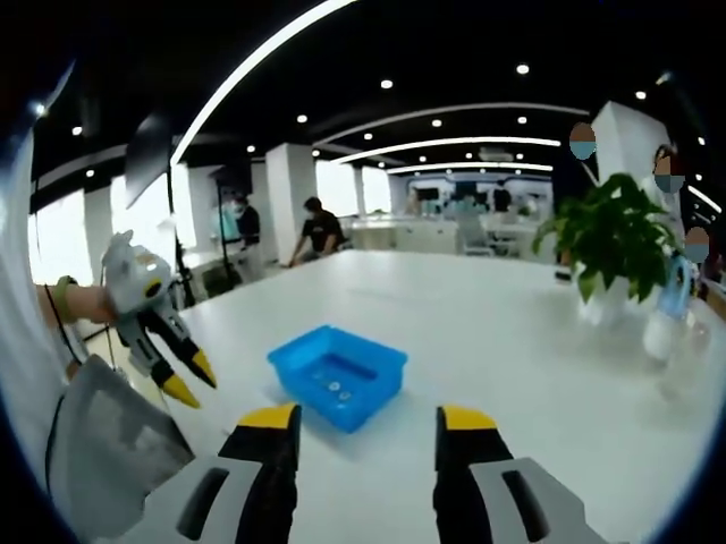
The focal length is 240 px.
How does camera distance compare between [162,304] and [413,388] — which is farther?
[413,388]

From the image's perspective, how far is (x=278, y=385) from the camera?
0.332 meters

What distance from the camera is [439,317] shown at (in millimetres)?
505

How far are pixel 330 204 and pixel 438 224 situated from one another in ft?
10.702

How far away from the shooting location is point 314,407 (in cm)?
27.6

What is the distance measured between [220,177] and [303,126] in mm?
2395

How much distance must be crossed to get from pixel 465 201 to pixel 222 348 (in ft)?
17.952

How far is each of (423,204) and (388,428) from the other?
5.623 m

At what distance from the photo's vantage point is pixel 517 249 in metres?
2.319

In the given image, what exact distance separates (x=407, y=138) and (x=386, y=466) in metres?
5.378

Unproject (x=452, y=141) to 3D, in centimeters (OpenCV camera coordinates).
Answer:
(177.3, -308.6, 402.9)

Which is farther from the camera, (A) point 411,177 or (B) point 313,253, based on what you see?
(A) point 411,177

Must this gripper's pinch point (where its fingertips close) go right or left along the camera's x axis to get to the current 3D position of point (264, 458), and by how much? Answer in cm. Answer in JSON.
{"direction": "left", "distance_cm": 3.6}

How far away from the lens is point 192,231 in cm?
330.6

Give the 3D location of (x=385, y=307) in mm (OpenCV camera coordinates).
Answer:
(46, 43, 585)

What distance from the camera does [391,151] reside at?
16.162 ft

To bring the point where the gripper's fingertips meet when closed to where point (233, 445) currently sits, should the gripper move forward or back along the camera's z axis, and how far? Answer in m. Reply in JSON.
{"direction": "back", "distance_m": 0.067}

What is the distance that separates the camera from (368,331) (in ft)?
1.583

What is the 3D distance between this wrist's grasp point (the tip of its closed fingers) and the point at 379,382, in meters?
0.135

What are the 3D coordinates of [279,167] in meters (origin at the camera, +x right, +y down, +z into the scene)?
(-1.511, -2.156, 3.605)

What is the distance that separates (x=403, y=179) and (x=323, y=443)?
5.622 metres

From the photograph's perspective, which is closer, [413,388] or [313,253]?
[413,388]

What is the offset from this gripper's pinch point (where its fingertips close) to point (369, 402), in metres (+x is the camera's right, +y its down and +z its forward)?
(0.000, 0.066, 0.126)

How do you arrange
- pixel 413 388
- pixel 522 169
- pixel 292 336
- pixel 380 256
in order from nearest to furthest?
pixel 413 388 < pixel 292 336 < pixel 380 256 < pixel 522 169

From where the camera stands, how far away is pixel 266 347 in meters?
0.444

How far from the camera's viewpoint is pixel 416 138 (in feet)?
14.019

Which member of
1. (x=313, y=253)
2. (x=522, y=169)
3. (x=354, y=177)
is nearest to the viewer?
(x=313, y=253)
